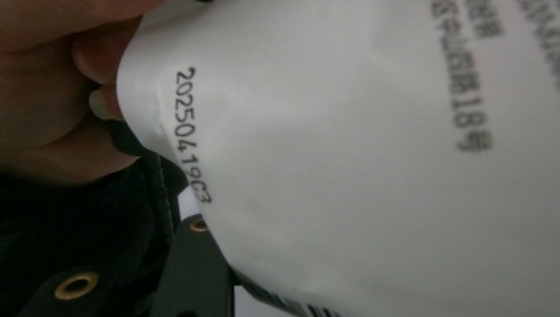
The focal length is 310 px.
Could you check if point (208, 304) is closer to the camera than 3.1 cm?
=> nope
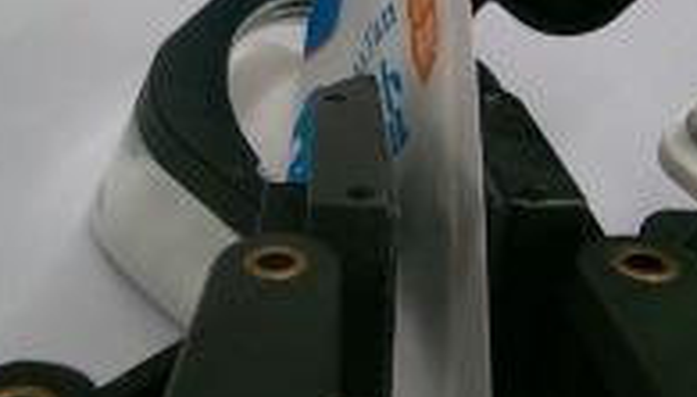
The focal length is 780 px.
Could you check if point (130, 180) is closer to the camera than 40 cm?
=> yep
